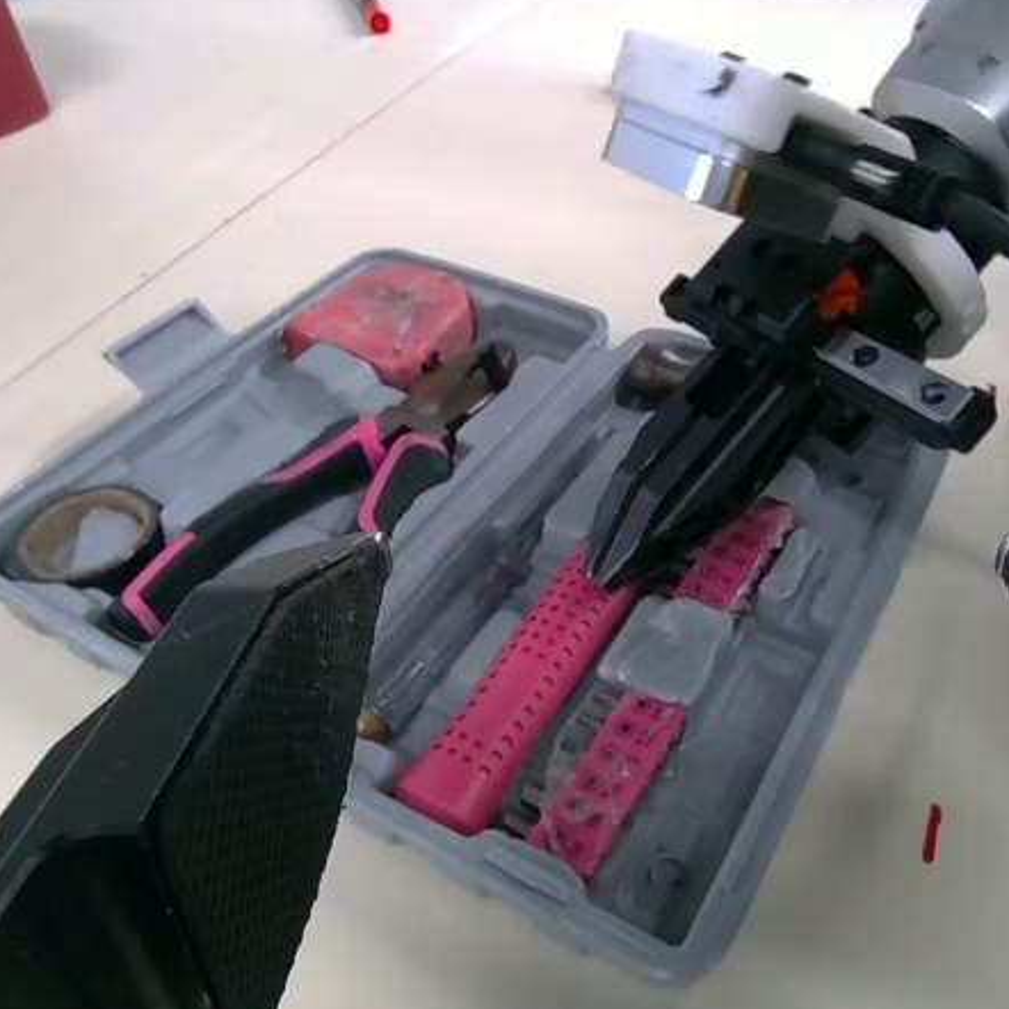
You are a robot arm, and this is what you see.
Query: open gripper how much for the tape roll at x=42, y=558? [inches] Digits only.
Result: 1.6
